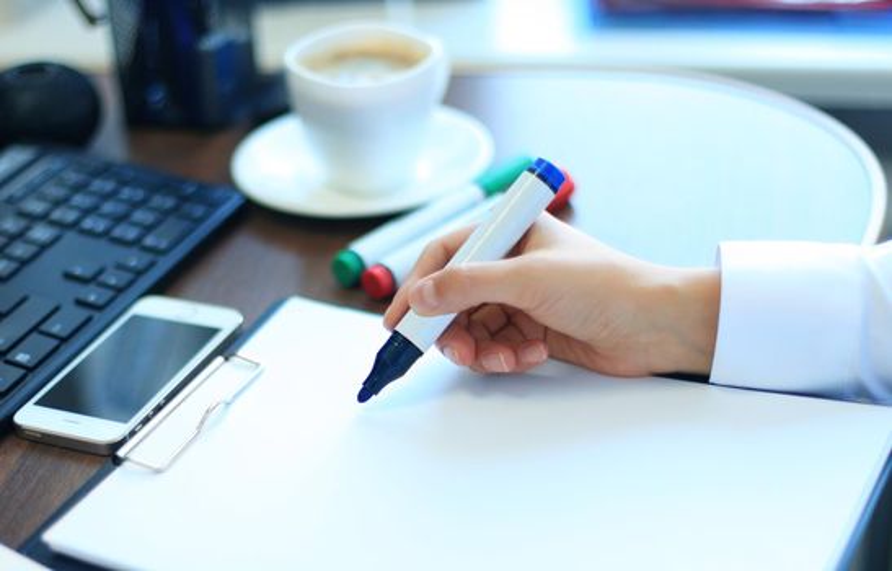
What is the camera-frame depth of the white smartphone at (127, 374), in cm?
59.0
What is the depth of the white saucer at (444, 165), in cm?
81.2
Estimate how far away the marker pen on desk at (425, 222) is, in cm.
70.9
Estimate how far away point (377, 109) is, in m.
0.763
